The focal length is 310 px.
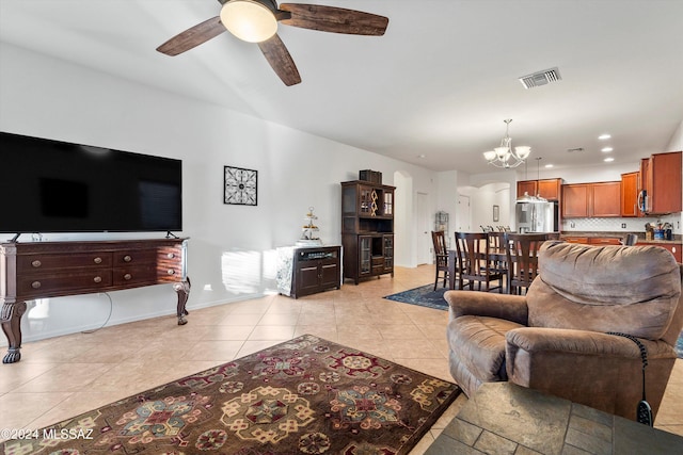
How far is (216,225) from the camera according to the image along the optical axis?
13.6 feet

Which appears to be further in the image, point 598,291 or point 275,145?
point 275,145

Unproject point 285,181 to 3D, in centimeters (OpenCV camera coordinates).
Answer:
(-90, -74, 499)

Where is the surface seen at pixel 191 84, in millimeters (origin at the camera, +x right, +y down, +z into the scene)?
(-1697, -1618, 3496)

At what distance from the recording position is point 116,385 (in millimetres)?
2076

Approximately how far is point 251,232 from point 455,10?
140 inches

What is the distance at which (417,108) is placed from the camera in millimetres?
4109

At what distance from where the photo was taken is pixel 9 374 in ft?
7.30

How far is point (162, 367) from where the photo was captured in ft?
7.67

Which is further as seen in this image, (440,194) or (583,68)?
(440,194)

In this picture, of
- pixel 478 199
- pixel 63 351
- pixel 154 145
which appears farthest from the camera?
pixel 478 199

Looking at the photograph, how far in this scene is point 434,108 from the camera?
4109 mm

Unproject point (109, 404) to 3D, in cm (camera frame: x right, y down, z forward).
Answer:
(-139, 106, 185)

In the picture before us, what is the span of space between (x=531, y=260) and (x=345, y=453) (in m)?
3.22

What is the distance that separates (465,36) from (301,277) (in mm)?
3487

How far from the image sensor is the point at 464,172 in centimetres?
887

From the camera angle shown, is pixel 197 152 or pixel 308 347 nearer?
pixel 308 347

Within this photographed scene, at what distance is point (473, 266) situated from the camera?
425 centimetres

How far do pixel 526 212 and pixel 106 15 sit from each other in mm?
8805

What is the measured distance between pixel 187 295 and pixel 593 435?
346 cm

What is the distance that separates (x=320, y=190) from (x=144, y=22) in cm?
347

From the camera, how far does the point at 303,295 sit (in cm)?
462

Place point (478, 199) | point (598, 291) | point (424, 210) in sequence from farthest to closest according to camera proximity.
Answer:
point (478, 199)
point (424, 210)
point (598, 291)
